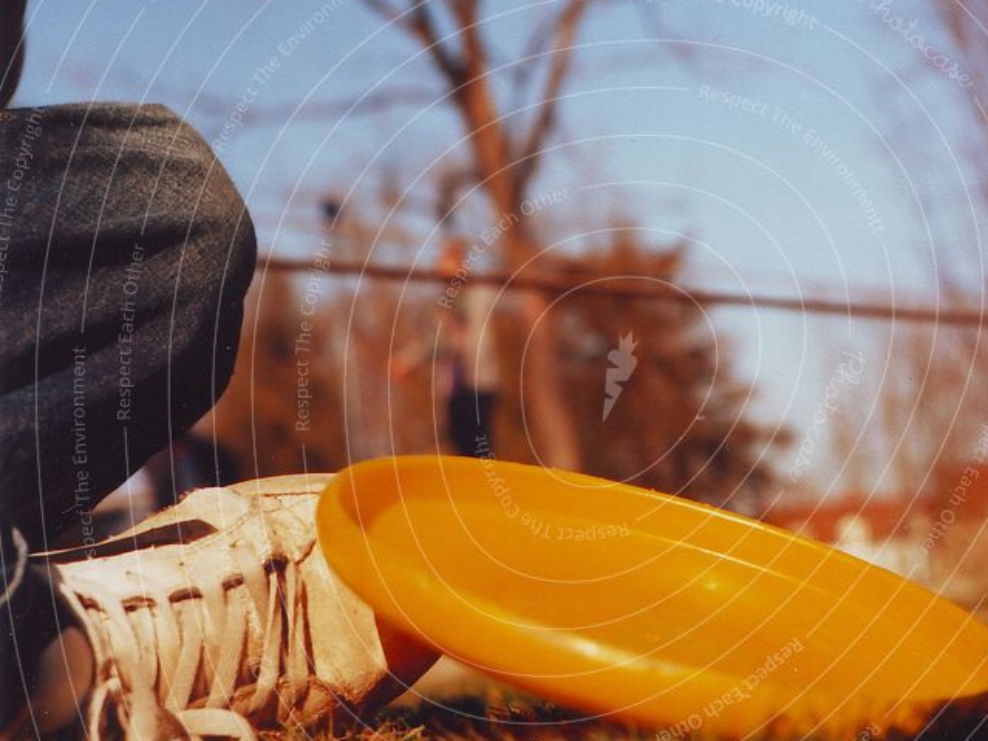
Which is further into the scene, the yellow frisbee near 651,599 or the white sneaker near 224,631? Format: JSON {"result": "yellow frisbee"}
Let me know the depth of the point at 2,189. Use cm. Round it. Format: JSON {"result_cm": 72}
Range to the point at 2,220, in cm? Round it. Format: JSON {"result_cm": 72}
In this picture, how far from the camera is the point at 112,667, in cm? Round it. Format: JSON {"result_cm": 69}
